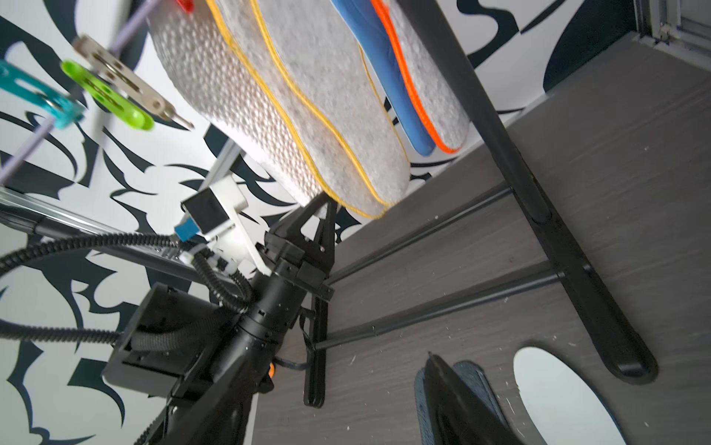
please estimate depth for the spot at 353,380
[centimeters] The depth is 54.2 centimeters.
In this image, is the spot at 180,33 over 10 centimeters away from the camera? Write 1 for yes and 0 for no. 1
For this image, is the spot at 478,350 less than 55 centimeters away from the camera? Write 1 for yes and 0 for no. 1
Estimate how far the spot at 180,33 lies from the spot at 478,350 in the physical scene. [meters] It comes to 0.503 meters.
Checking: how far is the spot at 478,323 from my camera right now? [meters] Somewhere near 0.403 meters.
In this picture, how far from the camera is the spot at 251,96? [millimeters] Its depth is about 218 millimeters.
